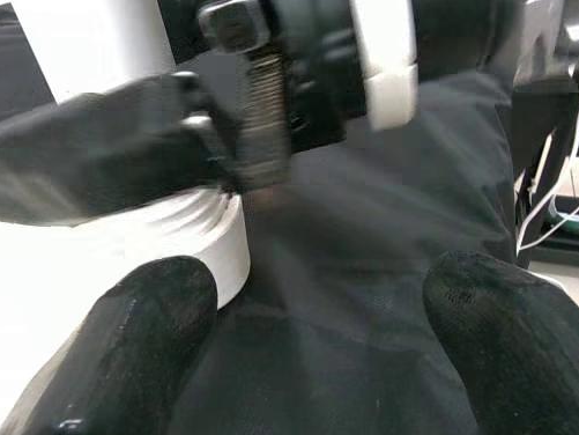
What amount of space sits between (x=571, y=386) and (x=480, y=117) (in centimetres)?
24.2

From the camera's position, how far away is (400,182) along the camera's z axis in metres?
0.245

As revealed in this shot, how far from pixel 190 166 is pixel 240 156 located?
11 mm

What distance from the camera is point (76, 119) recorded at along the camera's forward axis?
0.315 feet

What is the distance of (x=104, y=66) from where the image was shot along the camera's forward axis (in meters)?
0.109

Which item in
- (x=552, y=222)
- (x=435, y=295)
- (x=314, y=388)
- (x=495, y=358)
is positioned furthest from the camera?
(x=552, y=222)

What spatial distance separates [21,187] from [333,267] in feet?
0.448

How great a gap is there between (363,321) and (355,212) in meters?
0.067

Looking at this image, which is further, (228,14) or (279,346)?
(279,346)

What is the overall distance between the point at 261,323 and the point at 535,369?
13.5cm

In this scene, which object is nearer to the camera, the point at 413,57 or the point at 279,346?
the point at 413,57

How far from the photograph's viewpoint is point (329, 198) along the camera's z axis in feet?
0.797

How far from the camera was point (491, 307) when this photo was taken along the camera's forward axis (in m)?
0.075

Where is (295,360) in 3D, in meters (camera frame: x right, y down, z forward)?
(0.002, 0.053, 0.174)

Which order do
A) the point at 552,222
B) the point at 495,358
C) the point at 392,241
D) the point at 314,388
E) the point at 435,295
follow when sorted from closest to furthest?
the point at 495,358, the point at 435,295, the point at 314,388, the point at 392,241, the point at 552,222

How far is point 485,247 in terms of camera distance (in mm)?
207

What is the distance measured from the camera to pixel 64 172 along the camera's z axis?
9.5cm

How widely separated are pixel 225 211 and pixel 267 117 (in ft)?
0.214

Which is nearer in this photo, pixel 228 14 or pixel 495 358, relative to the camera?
pixel 495 358

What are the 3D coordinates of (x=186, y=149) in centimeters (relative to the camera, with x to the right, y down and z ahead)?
(-2.1, -1.3, 9.5)

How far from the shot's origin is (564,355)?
0.061 metres

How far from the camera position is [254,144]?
3.98 inches

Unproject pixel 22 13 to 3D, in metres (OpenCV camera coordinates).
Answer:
(-0.063, -0.048, 0.111)
